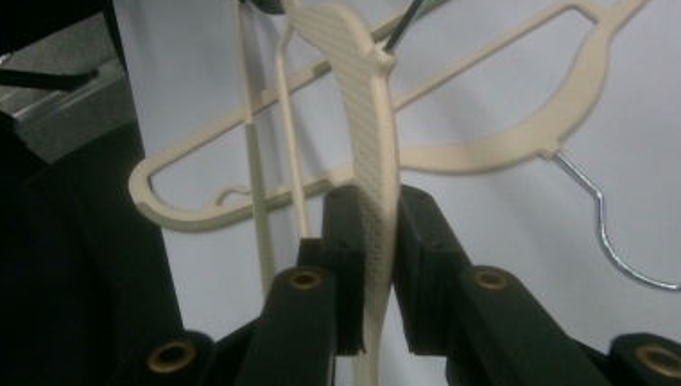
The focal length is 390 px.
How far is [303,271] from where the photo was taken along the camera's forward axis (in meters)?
0.075

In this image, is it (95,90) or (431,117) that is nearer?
(431,117)

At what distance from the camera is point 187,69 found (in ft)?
0.897

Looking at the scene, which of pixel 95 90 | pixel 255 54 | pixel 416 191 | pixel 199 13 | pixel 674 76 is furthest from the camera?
pixel 95 90

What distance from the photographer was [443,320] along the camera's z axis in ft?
0.258

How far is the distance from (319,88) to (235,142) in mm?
61

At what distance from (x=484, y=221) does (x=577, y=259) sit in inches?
1.61

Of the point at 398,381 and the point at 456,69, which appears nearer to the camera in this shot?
the point at 398,381

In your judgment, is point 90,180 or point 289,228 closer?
point 289,228

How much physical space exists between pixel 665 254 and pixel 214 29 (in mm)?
296

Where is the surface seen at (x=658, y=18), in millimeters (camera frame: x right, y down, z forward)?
(166, -91, 203)

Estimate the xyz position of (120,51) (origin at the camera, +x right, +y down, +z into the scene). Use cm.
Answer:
(-18.0, -11.6, 31.5)

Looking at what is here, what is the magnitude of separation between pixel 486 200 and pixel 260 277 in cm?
11.8

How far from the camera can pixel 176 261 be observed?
21.4cm

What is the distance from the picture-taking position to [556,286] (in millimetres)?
165

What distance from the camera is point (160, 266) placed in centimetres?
29.7

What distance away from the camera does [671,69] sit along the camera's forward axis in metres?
0.191

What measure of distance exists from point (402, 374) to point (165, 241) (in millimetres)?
145

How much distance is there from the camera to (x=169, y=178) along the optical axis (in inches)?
9.36

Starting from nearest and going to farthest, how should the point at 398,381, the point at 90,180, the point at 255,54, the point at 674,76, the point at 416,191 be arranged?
1. the point at 416,191
2. the point at 398,381
3. the point at 674,76
4. the point at 255,54
5. the point at 90,180

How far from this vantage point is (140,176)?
0.240 m

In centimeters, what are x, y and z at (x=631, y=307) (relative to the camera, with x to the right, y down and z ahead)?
(11.7, 4.6, 15.6)

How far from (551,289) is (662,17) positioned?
0.159m
